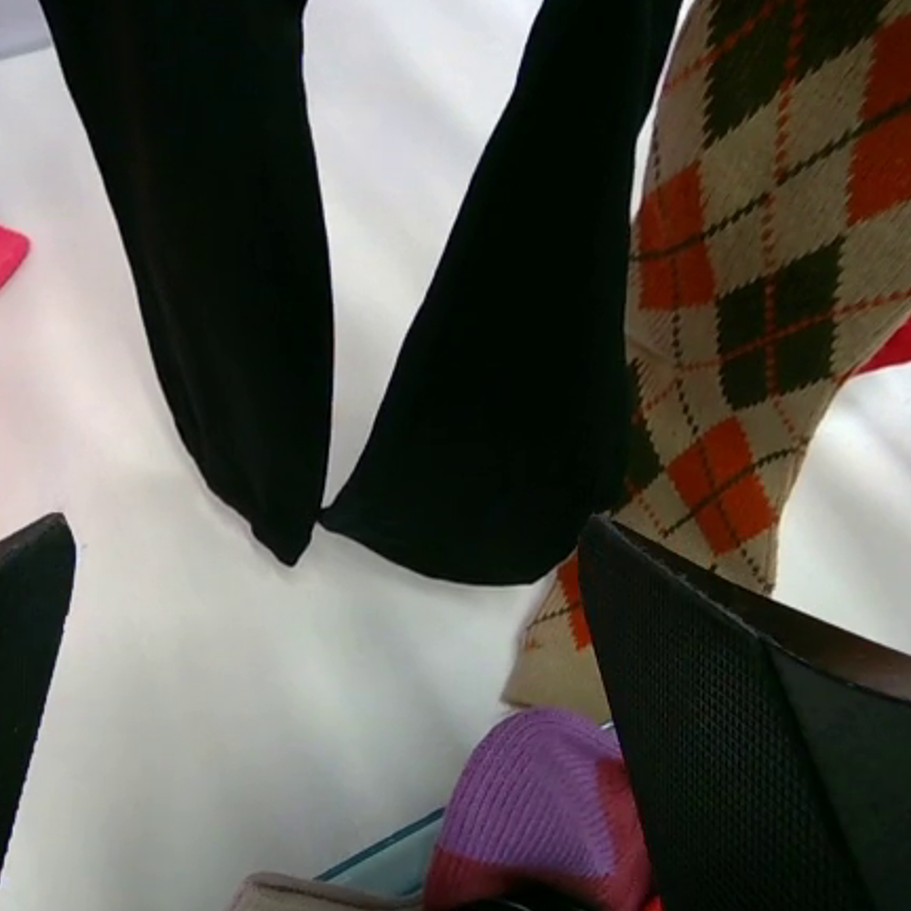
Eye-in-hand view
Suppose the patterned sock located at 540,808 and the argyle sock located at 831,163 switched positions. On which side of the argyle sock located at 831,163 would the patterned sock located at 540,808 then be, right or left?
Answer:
Right
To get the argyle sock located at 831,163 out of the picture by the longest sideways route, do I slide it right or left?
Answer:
Left
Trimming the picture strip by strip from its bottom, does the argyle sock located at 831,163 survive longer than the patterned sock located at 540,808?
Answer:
Yes
